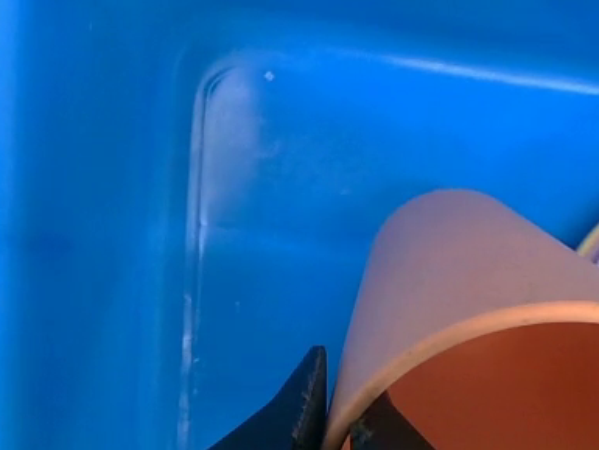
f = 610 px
What distance separates the spot at (588, 416) from the camera in m? Round it. Number only.
Answer: 0.15
Estimate how far from the lens the spot at (226, 22) is. Use m. Round it. Number only.
Answer: 0.25
Which is nearer to the camera, would you say: the spot at (95, 267) or the spot at (285, 77)?
Answer: spot at (95, 267)
What's the camera depth reading for the spot at (5, 97) in m? Round it. Number only.
Answer: 0.13
Compute the norm of the vector from the spot at (588, 416) to the spot at (461, 50). Use m. Round it. Number only.
Answer: 0.18
Give the 3D distance separating the spot at (285, 77) and the spot at (86, 77). Use m. Round it. Number only.
Answer: 0.13
Along the viewing direction, how far away is the spot at (461, 50) in m? Round it. Number only.
Answer: 0.28
What is the distance between the camera and the spot at (86, 77) in m? Round it. Number only.
Answer: 0.15
